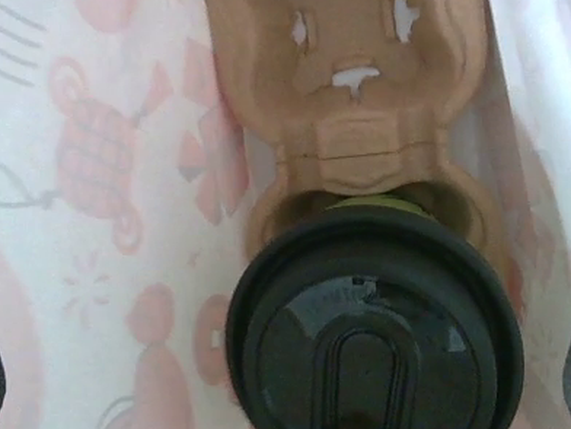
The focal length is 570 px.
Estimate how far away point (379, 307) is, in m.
0.16
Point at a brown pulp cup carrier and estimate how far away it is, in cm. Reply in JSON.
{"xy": [297, 25], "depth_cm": 25.9}
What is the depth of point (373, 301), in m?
0.16
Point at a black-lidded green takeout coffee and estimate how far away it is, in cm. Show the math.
Position in the image: (375, 345)
Edges: (248, 415), (501, 289)
Apparent span = sqrt((501 - 248)^2 + (415 - 289)^2) = 283 px
Real span ≈ 8.1 cm
Distance = focal length * real span / apparent span = 570 * 8.1 / 283 = 16.3 cm
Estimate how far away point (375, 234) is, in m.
0.16
